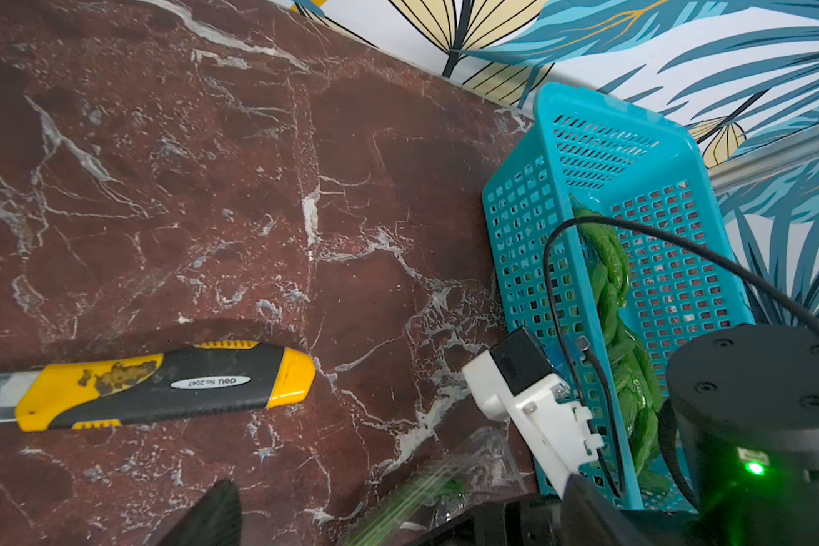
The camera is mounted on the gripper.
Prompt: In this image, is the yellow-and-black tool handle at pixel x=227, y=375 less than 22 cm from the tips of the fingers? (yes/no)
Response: yes

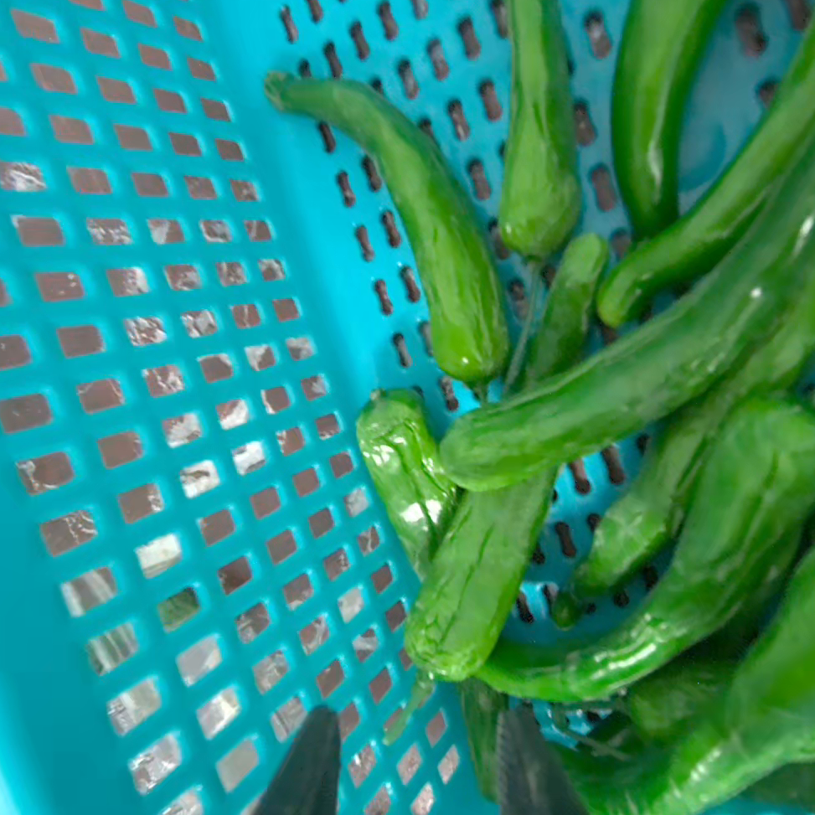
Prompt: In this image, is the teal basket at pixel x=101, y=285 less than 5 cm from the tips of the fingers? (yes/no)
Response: no

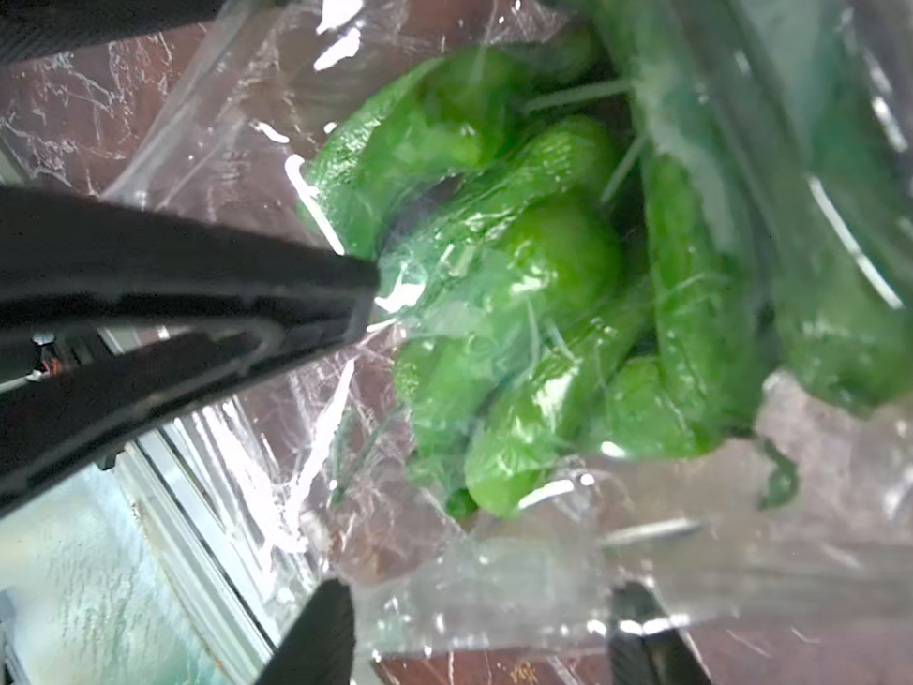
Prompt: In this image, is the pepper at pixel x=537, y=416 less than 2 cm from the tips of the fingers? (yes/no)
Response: no

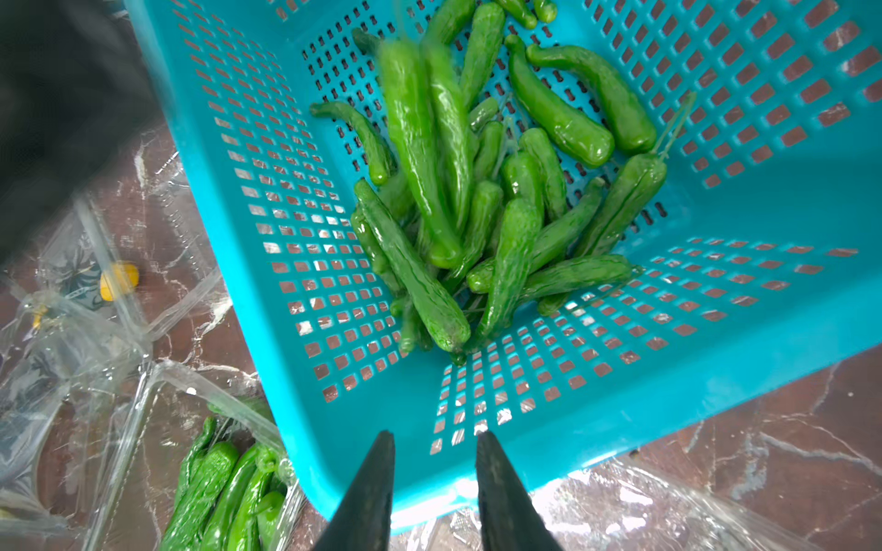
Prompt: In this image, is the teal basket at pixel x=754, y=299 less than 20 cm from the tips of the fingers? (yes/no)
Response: yes

